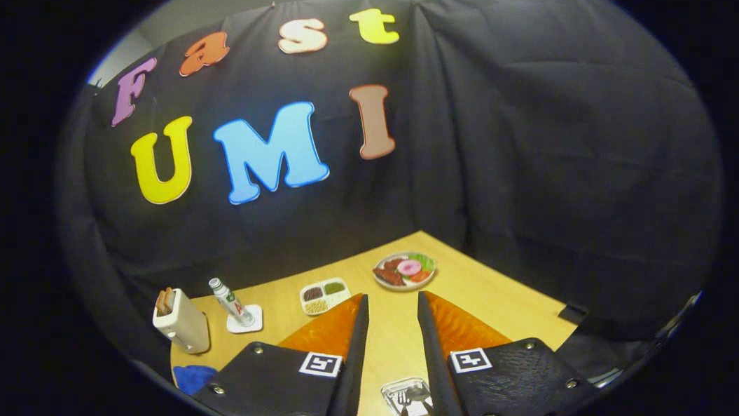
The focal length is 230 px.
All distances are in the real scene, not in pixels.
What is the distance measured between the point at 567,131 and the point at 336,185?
78.3 centimetres

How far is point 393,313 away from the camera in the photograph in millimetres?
550

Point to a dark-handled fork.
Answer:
(403,413)

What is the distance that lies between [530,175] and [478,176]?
0.21 meters

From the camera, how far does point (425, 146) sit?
2.652ft

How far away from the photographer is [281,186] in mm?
665

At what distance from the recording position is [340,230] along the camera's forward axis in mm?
802

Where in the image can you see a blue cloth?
(195, 377)

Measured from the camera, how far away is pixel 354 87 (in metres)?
0.64

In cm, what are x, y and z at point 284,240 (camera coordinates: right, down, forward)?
(-29.2, 12.6, 72.3)

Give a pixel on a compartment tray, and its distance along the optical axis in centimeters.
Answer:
(324,295), 64.0 centimeters

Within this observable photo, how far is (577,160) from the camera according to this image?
447mm

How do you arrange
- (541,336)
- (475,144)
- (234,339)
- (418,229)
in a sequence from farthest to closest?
(418,229) → (475,144) → (234,339) → (541,336)

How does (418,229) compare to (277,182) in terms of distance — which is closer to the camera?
(277,182)

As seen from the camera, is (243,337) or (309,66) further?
(309,66)

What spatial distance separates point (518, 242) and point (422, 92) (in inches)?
29.16

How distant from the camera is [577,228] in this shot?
1.615 feet

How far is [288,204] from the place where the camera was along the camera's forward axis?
2.273 feet

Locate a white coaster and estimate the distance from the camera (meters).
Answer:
(258, 323), 0.525 meters

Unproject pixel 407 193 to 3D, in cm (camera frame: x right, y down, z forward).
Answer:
(14.6, -6.5, 87.0)

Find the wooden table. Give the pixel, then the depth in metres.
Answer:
(499, 300), 0.490 metres

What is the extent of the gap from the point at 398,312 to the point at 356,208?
429mm
